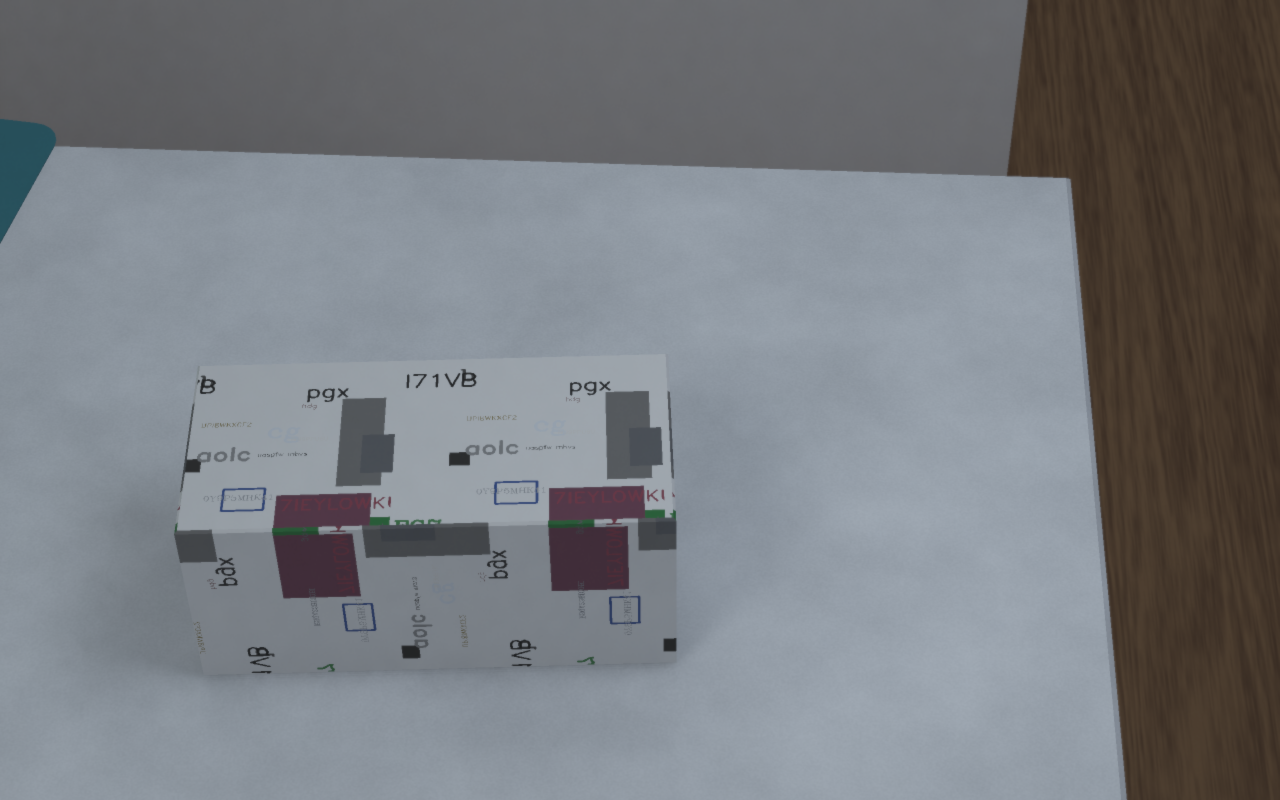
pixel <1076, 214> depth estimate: 215.6 cm
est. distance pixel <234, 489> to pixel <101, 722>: 8.6 cm
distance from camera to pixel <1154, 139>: 222.7 cm
